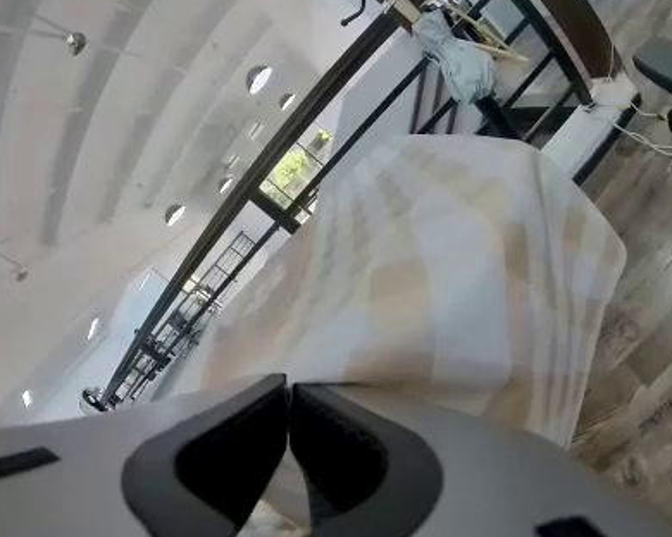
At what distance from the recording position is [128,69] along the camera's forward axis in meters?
2.21

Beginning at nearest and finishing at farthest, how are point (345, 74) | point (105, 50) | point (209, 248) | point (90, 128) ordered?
point (345, 74) → point (209, 248) → point (105, 50) → point (90, 128)

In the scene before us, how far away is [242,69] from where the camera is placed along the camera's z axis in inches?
156.18

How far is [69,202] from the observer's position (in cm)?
281.9

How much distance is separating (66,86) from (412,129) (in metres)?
3.82

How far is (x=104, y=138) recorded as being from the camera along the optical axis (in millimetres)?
2685

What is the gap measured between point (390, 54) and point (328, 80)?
1.67m

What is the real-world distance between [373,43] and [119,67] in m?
3.61

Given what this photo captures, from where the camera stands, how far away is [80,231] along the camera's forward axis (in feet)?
11.29

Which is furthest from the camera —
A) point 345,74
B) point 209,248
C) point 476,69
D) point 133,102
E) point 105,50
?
point 133,102

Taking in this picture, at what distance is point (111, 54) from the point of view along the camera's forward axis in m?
1.82

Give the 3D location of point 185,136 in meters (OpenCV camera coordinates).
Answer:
(-2.861, -2.577, 4.159)

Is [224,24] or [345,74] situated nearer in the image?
[345,74]

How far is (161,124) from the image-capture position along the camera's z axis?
3.49m

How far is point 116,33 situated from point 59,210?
2.90 m

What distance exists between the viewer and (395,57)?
1.86 metres

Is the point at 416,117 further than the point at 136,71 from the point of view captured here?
No

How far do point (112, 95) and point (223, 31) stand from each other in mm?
2041

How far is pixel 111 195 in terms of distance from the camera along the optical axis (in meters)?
3.58

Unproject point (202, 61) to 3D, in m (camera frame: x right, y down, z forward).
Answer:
(-2.044, -3.393, 3.143)

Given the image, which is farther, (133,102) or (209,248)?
(133,102)

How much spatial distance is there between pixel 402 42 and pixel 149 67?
3.35 metres

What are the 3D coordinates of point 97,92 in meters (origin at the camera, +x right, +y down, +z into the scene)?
(-2.952, -2.266, 2.045)
